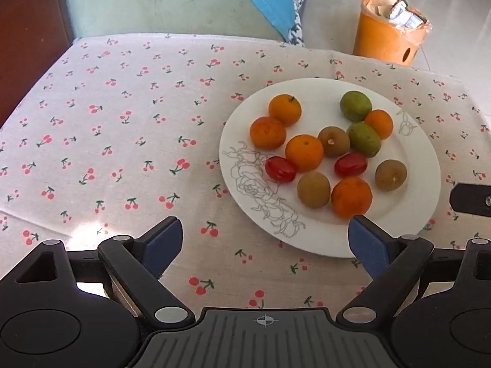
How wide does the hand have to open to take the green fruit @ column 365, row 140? ~0.034 meters.
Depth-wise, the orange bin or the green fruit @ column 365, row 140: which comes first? The green fruit.
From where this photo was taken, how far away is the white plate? ~0.247 meters.
